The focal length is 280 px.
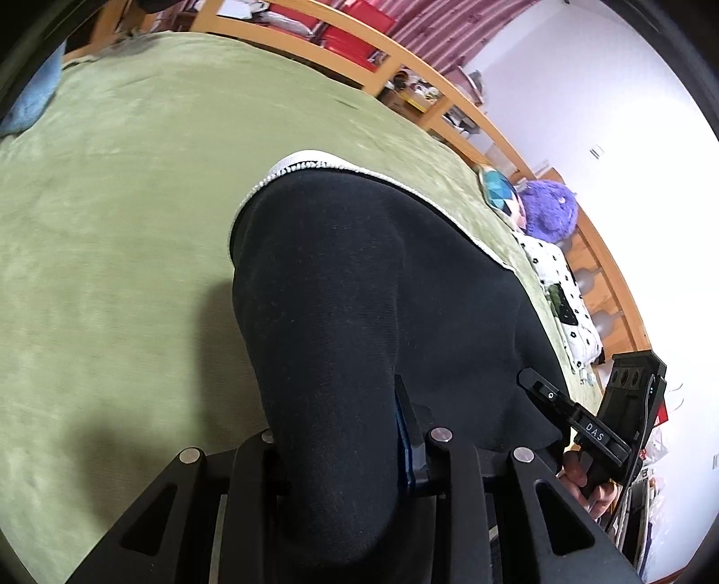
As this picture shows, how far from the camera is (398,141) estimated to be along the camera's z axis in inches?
26.73

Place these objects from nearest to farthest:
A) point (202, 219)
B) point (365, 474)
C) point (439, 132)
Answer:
point (365, 474) < point (202, 219) < point (439, 132)

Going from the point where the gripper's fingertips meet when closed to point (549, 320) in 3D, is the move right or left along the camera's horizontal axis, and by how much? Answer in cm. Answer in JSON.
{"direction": "right", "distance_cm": 68.9}

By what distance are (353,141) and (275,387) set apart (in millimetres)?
589

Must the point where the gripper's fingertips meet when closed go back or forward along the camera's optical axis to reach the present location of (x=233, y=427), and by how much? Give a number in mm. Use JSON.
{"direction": "forward", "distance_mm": 44}

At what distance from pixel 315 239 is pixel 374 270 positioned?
0.081 ft

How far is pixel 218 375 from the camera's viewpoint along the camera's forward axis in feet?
0.608

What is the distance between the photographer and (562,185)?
3.424 feet

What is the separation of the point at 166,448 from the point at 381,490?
15.8 centimetres

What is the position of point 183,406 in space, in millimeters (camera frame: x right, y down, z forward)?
(-121, 65, 159)

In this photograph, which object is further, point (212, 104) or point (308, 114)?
point (308, 114)

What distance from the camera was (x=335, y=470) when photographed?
0.064m

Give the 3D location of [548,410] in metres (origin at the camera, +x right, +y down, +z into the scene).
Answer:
(0.183, 0.093, 0.208)

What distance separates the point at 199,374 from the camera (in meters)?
0.176

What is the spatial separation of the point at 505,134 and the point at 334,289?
2191 millimetres

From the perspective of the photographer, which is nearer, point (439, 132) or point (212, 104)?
point (212, 104)

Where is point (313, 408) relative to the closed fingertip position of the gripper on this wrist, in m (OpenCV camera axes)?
(-0.011, -0.009, -0.058)

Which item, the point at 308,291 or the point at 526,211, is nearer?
the point at 308,291

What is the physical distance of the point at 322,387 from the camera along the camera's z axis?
0.245ft

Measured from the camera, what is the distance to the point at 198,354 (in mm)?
183

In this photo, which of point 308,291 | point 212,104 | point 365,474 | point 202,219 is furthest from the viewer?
point 212,104

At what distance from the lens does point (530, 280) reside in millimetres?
881

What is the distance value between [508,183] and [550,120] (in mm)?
941

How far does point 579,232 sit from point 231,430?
1659 mm

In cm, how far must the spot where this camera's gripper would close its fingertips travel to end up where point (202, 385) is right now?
12.1

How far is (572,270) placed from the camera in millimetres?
1143

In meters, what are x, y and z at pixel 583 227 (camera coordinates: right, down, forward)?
(1.209, -0.462, 1.058)
